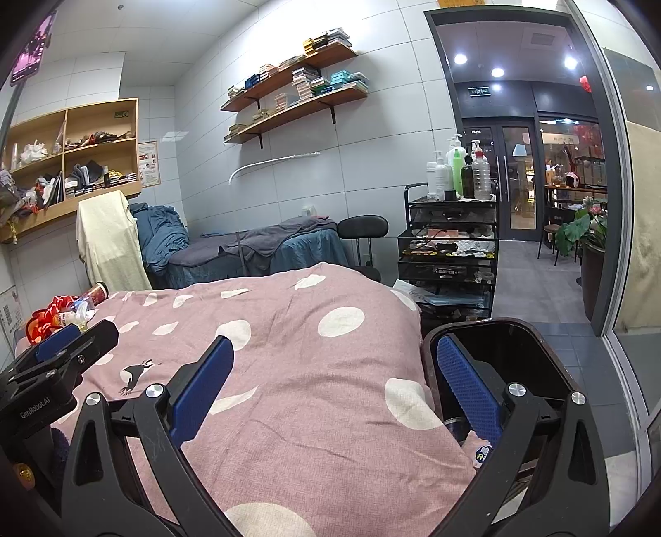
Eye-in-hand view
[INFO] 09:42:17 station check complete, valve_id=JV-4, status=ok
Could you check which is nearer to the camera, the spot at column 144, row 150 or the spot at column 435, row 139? spot at column 435, row 139
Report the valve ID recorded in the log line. The valve ID in the log is JV-4.
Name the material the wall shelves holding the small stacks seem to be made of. Wood, by the look of it.
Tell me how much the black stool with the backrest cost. Can't tell from the photo.
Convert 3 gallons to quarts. 12 quarts
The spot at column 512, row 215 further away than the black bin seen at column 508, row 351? yes
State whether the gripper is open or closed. The gripper is open, with its blue pads set wide apart.
